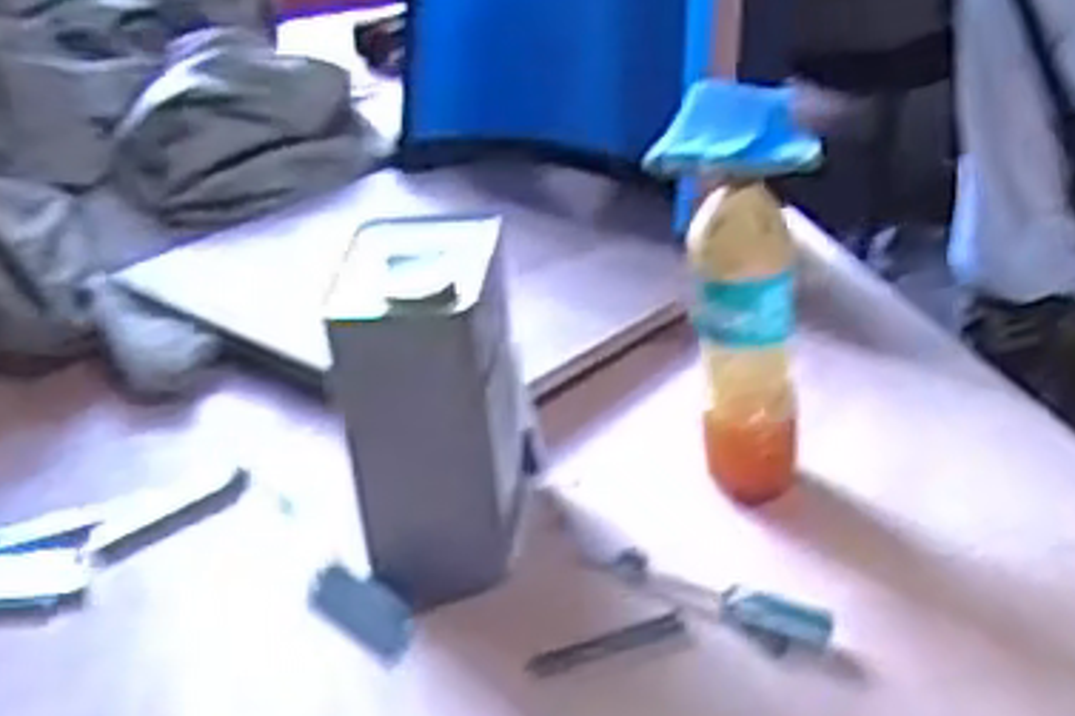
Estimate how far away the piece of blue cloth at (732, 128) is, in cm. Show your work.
Edges: (646, 152), (822, 156)
True size ≈ 12.5 cm
Size in the image = √((822 − 646)² + (156 − 152)²) = 176 px
Focal length ≈ 1590 px
Depth = focal length × true size / size in the image = 1590 × 12.5 / 176 = 112.9 cm
